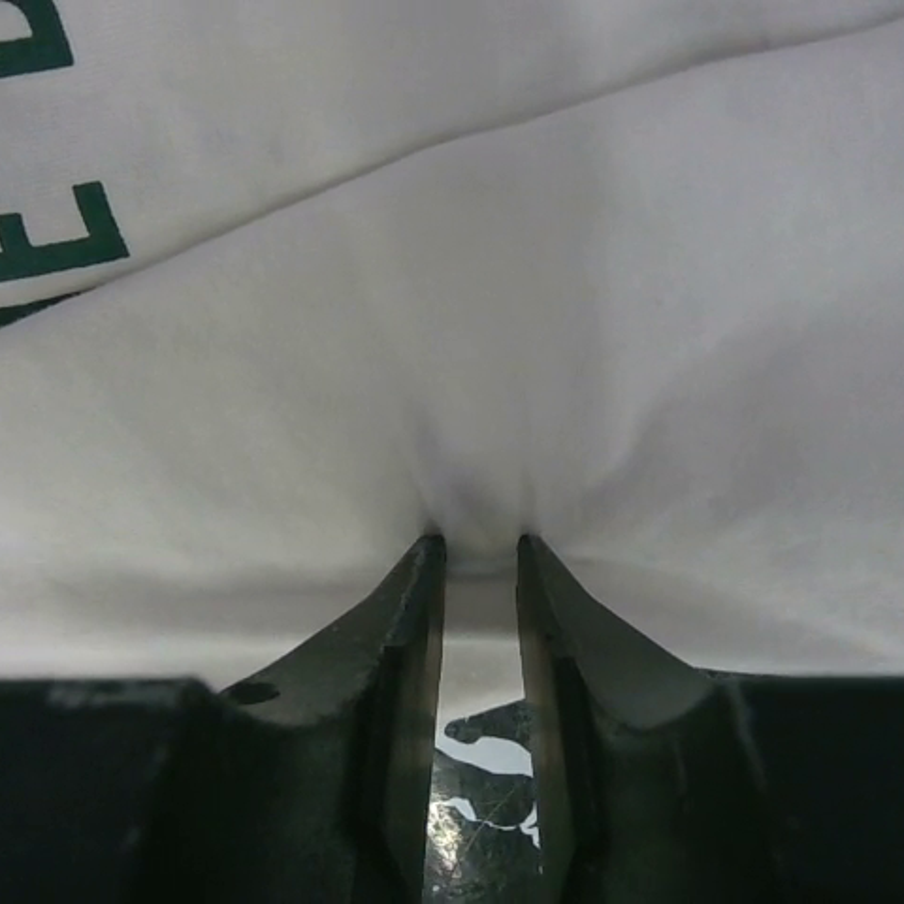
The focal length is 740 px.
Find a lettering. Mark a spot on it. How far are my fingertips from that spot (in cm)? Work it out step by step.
Where the fingertips would meet: at (475, 556), depth ≈ 14.9 cm
Lettering: at (21, 258), depth ≈ 11.9 cm
Forward = object depth − fingertip depth = 11.9 − 14.9 = -3.0 cm
Right of the fingertips ≈ -7.3 cm
Down from the fingertips ≈ -5.2 cm
Distance = √(forward² + right² + down²) = √((-3.0)² + (-7.3)² + (-5.2)²) = 9.5 cm
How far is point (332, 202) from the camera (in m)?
0.117
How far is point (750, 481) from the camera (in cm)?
14.2
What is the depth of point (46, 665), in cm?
15.3
